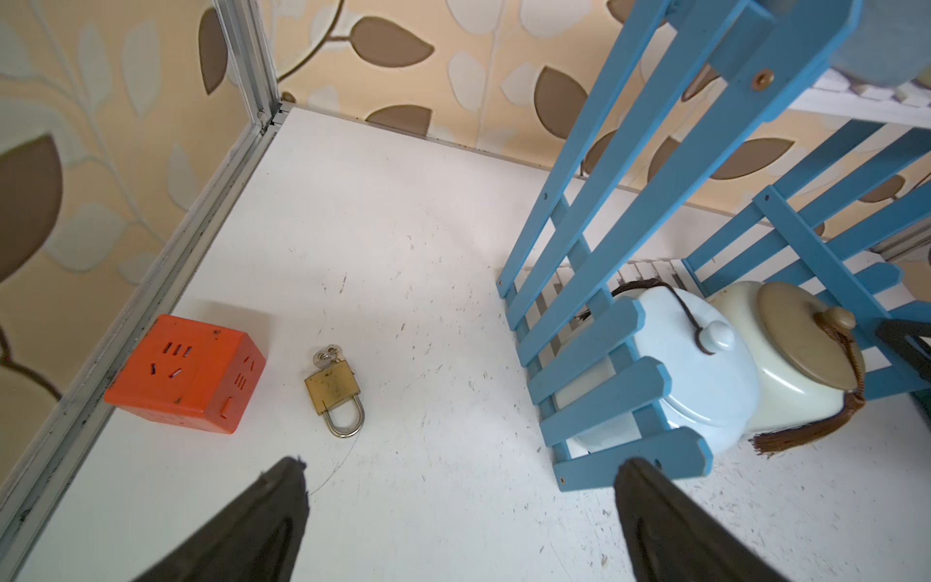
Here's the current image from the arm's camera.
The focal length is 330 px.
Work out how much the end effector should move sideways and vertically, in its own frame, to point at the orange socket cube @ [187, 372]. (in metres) Left: 0.184 metres, then down: 0.055 metres.
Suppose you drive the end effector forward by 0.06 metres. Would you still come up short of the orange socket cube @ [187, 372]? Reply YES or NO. YES.
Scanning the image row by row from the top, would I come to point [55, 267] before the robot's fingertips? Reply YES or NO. YES.
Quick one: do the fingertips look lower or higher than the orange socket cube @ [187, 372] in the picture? Lower.
